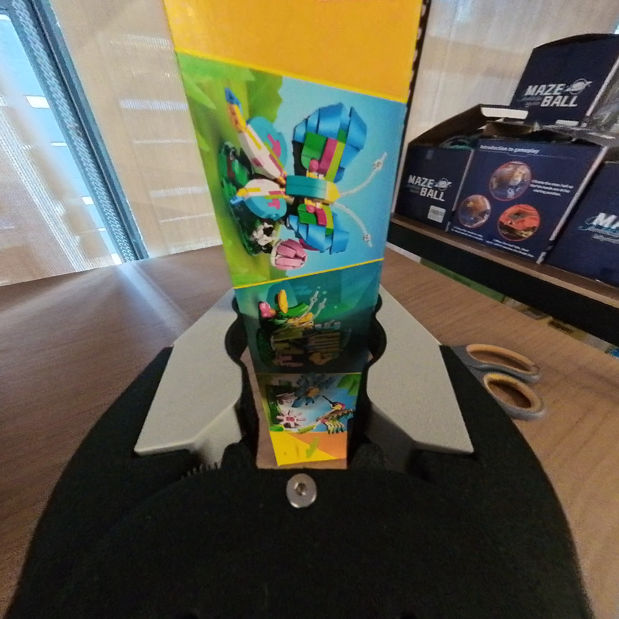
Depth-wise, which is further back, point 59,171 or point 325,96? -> point 59,171
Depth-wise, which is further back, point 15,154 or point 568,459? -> point 15,154
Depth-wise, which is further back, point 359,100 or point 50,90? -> point 50,90
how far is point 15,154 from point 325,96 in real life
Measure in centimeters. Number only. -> 50
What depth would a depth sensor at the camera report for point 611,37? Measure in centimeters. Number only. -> 48
